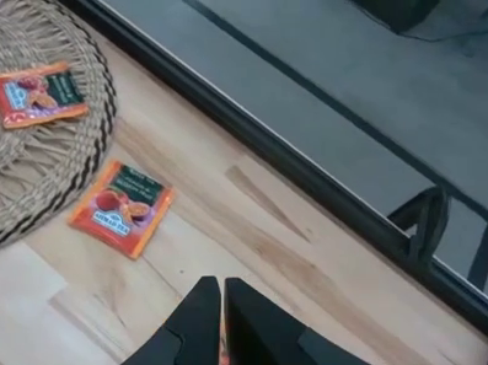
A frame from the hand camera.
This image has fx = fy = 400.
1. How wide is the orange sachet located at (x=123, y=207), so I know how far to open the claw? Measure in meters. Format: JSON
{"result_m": 0.064}
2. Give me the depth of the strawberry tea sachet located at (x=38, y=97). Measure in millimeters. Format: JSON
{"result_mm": 365}
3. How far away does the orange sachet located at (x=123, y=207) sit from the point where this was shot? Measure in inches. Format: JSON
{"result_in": 13.5}
